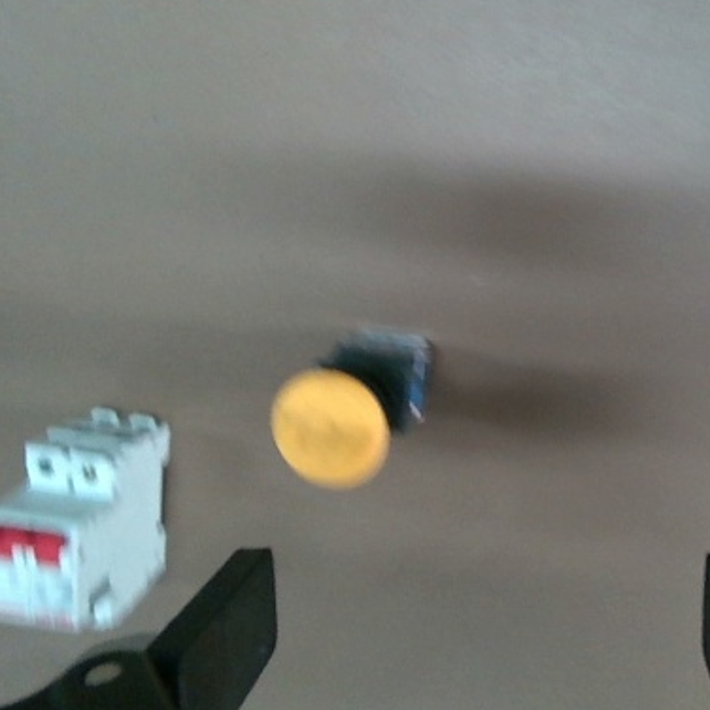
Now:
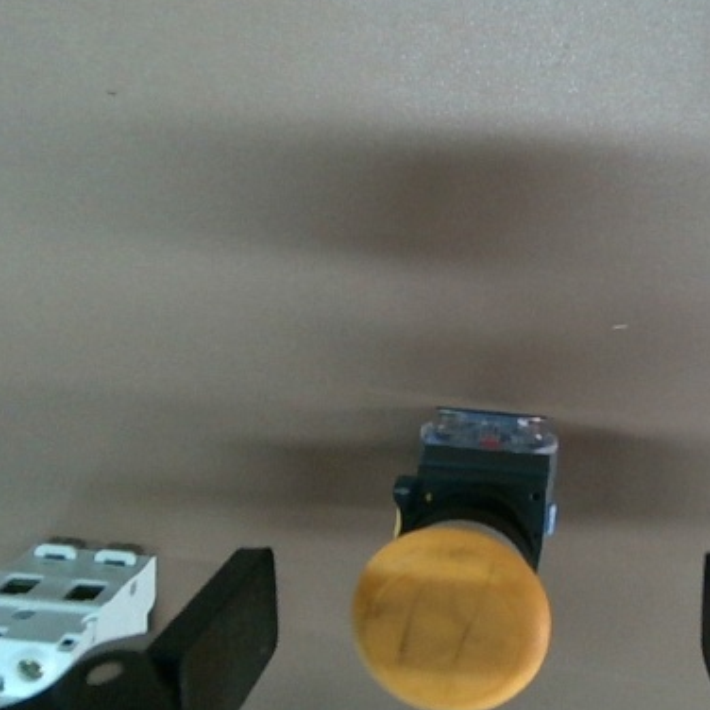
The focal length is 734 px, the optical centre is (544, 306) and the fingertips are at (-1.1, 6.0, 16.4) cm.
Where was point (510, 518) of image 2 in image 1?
[382, 386]
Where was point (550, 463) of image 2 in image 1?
[415, 358]
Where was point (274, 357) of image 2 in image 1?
[251, 292]
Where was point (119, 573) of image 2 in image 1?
[146, 434]
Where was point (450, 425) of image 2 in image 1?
[360, 336]
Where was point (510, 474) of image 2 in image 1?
[387, 361]
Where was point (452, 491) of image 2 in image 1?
[347, 366]
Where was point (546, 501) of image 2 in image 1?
[408, 379]
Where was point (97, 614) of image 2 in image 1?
[129, 466]
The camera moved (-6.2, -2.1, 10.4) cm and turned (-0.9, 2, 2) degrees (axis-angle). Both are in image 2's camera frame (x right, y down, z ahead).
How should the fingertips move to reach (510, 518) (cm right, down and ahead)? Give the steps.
Same point in image 1: (382, 386)
Lens distortion: small
Without the rotation = (382, 386) rotated by (0.9, -2, -2) degrees = (358, 381)
Shift in x = 358 - 510 = -152 px
Pixels from centre = 358 - 544 = -186 px
Depth = (focal length * move right - pixels from centre * move ahead) / shift = (734 * (-6.2) - (-186) * 10.4) / (-152) = (-4550.8 - (-1934.4)) / (-152) = -2616.4 / (-152) = 17.2 cm
Right of the camera = (x - centre x) * depth / focal length = (510 - 544) * 17.2 / 734 = -0.8 cm
Down from the camera = (y - centre y) * depth / focal length = (518 - 306) * 17.2 / 734 = 5.0 cm
From the fingertips = (right, down, depth) - fingertips = (-0.8, 5.0, 17.2) - (-1.1, 6.0, 16.4) = (0.3, -1.0, 0.8) cm
If I closed now, would that point be between the fingertips? maybe
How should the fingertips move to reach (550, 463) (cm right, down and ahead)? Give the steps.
Same point in image 1: (415, 358)
Lens distortion: small
Without the rotation = (415, 358) rotated by (0.9, -2, -2) degrees = (390, 352)
Shift in x = 390 - 550 = -160 px
Pixels from centre = 390 - 544 = -154 px
Depth = (focal length * move right - pixels from centre * move ahead) / shift = (734 * (-6.2) - (-154) * 10.4) / (-160) = (-4550.8 - (-1601.6)) / (-160) = -2949.2 / (-160) = 18.4 cm
Right of the camera = (x - centre x) * depth / focal length = (550 - 544) * 18.4 / 734 = 0.2 cm
Down from the camera = (y - centre y) * depth / focal length = (463 - 306) * 18.4 / 734 = 3.9 cm
From the fingertips = (right, down, depth) - fingertips = (0.2, 3.9, 18.4) - (-1.1, 6.0, 16.4) = (1.3, -2.1, 2.0) cm
If I closed now, would that point be between the fingertips? no
